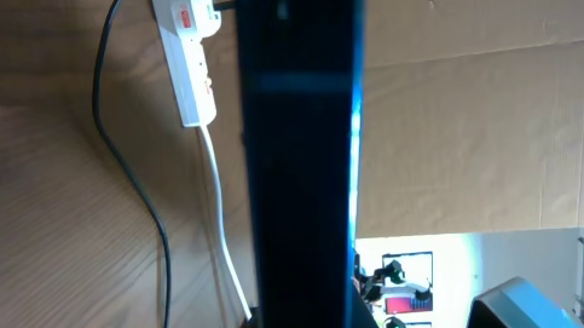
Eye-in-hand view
Q1. How much farther from the viewer is the cardboard wall seen at column 509, row 86 than the surface at column 6, row 16?
A1. About 20.5in

Q2. How distant is the surface at column 383, row 107 from the cardboard wall seen at column 509, row 86?
A2. About 10.3in

Q3. Need the farther of the surface at column 435, row 208 and the surface at column 3, row 98 from the camera.
A3. The surface at column 435, row 208

Q4. How much distance lies between the surface at column 435, row 208 and the surface at column 440, row 51, point to point?
A4. About 14.0in

Q5. How far away from the viewer does the surface at column 440, row 51 sit?
A5. About 31.3in

Q6. What distance separates the surface at column 583, row 141 from the camera?
A6. About 30.6in

Q7. is the surface at column 469, row 36 further away than 40in from cam
True or false?
A7. False

Q8. What's the camera's distance to the surface at column 383, row 107?
A8. About 33.9in

